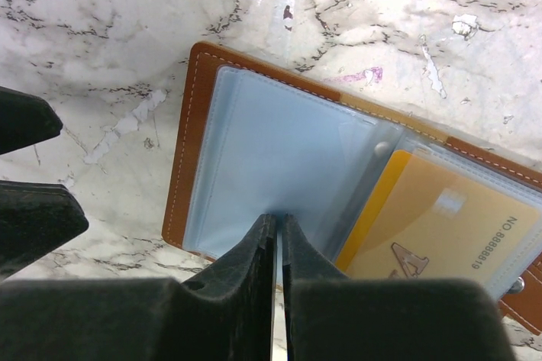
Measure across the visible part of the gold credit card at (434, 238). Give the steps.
Actual size ≈ 5.6 cm
Endpoints: (364, 207), (497, 266)
Size in the image = √((497 − 364)² + (266 − 207)²) = 145 px
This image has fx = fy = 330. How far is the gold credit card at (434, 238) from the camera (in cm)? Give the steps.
Depth = focal length × actual size / size in the image = 330 × 5.6 / 145 = 12.7 cm
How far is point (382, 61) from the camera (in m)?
0.121
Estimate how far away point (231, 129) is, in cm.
13.7
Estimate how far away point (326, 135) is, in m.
0.130
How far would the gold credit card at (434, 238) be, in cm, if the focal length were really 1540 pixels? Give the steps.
Depth = focal length × actual size / size in the image = 1540 × 5.6 / 145 = 59.5 cm
